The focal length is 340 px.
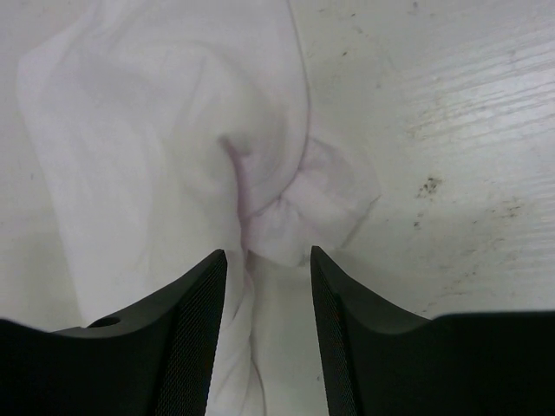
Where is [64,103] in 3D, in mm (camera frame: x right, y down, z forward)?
(-176, -88, 277)

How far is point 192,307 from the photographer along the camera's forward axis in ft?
0.32

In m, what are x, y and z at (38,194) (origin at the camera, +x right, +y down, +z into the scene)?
(-0.217, -0.015, 0.305)

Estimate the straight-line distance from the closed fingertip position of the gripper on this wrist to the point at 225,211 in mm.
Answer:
54

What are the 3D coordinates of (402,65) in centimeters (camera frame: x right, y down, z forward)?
(5.6, -6.6, 15.3)

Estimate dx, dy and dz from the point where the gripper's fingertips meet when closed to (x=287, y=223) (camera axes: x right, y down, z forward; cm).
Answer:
(1.0, -1.3, 3.7)

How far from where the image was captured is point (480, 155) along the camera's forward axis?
0.14 metres

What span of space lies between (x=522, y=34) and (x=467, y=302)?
0.364ft

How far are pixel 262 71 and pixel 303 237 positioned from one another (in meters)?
0.09

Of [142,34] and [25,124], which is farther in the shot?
[25,124]

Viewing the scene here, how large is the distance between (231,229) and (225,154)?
0.04 meters

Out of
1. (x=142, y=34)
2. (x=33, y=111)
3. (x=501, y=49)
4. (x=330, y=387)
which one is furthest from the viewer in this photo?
(x=33, y=111)

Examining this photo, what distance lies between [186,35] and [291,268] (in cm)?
15.7

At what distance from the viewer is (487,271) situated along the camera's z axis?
0.471 feet

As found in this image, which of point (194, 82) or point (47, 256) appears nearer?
point (194, 82)

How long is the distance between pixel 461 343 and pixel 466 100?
0.454ft

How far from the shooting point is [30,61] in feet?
0.97

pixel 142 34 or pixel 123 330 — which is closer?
pixel 123 330

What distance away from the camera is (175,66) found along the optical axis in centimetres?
21.7

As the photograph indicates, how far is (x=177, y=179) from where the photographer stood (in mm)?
217

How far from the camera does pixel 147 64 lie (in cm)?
22.9

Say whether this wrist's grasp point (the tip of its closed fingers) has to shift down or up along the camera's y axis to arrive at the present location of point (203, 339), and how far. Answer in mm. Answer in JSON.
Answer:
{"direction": "down", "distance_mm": 22}

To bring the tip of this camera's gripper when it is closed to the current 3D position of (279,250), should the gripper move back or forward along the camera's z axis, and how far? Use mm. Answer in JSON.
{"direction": "forward", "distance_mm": 41}

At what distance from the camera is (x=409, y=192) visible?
0.511ft

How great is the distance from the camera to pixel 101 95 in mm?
254

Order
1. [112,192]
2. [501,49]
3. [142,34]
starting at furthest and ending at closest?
[112,192]
[142,34]
[501,49]

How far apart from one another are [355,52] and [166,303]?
142mm
